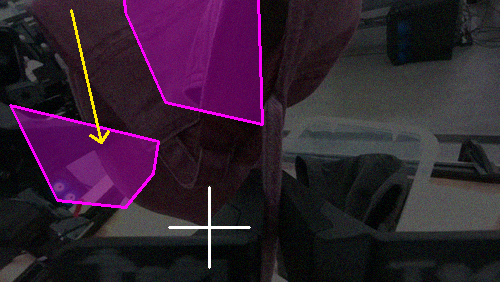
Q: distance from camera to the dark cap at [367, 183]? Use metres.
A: About 0.335m.
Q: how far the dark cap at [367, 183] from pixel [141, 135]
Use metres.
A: Roughly 0.295m in a straight line.
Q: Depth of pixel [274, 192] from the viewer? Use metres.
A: 0.085m.
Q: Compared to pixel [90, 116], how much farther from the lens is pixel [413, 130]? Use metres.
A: 0.155m behind.
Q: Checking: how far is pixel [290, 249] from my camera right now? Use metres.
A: Close to 0.081m.
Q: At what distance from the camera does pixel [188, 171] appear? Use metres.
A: About 0.149m.
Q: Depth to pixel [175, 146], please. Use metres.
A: 0.150m.
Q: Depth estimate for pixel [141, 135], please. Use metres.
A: 0.147m from the camera.
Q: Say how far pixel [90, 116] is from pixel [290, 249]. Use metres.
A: The distance is about 0.155m.
